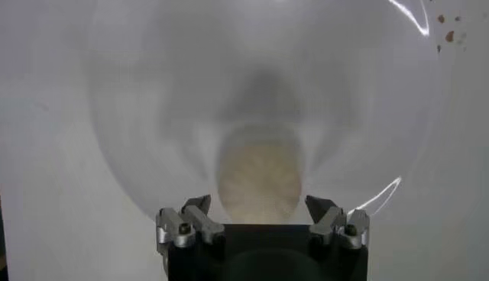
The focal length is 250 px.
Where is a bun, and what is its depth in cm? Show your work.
Location: (260, 183)
Edge pixels: (218, 183), (299, 183)
Apparent size = 299 - 218 = 81 px
Actual size ≈ 8.2 cm
Distance = focal length × actual size / apparent size = 250 × 8.2 / 81 = 25.3 cm
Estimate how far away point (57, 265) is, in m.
0.252
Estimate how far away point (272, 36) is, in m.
0.237
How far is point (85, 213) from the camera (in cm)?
24.7
